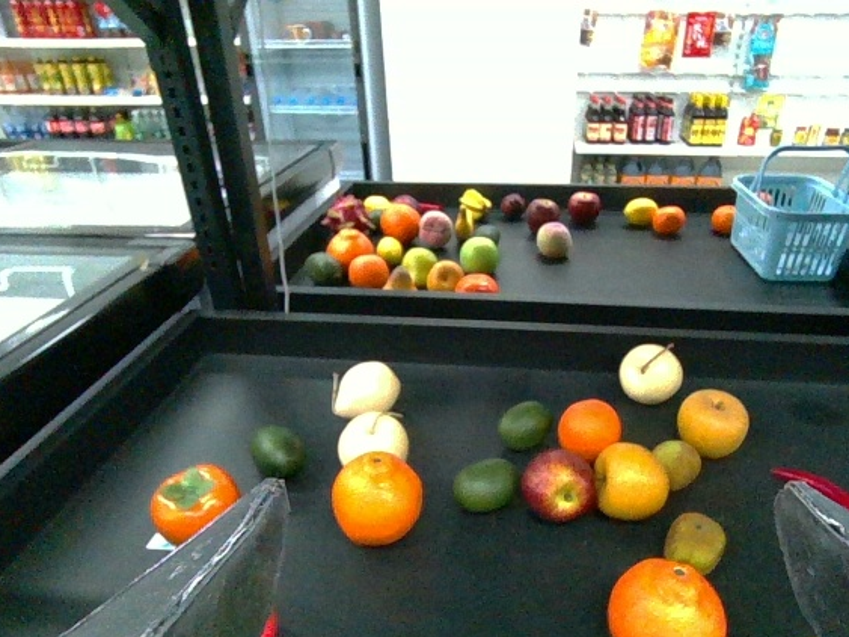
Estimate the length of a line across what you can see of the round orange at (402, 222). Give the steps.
Actual size ≈ 9.4 cm
Edges: (382, 213), (417, 229)
Size in pixels = √((417 - 382)² + (229 - 213)²) = 38 px
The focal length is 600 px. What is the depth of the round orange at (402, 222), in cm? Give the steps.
Distance from the camera = focal length · actual size / size in pixels = 600 · 9.4 / 38 = 148.4 cm
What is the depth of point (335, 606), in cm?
57.0
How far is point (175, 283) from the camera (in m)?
0.938
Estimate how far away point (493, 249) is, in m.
1.251
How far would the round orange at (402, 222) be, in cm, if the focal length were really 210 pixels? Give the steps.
Distance from the camera = focal length · actual size / size in pixels = 210 · 9.4 / 38 = 51.9 cm
